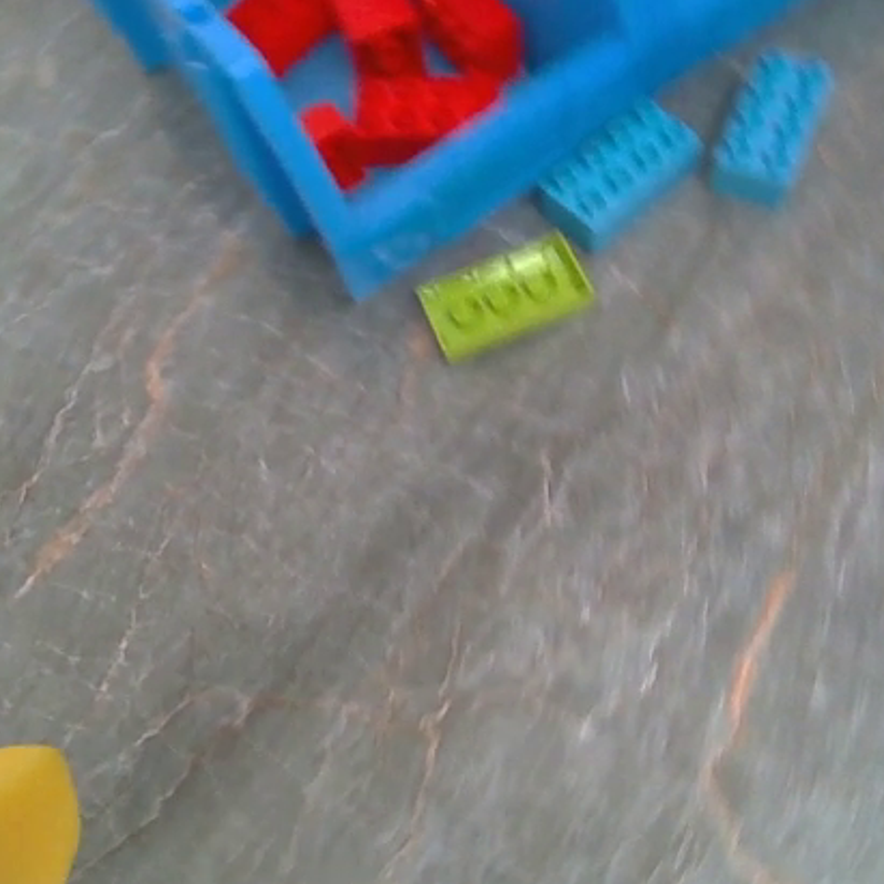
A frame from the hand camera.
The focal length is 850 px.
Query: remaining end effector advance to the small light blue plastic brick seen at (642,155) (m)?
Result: 0.300 metres ahead.
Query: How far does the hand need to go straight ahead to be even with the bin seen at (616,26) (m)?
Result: 0.296 metres or so.
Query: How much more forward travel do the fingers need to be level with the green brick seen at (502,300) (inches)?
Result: About 10.6 inches.
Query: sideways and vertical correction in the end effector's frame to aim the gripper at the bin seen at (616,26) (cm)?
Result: The in-plane displacement from the gripper axis to the bin seen at (616,26) amounts to 4.6 centimetres to the right and 8.6 centimetres up.
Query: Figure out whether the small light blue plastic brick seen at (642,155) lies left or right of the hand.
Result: Right, I think.
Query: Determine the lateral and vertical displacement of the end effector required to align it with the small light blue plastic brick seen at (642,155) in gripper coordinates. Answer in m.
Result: Move 0.061 metres to the right and 0.039 metres up.
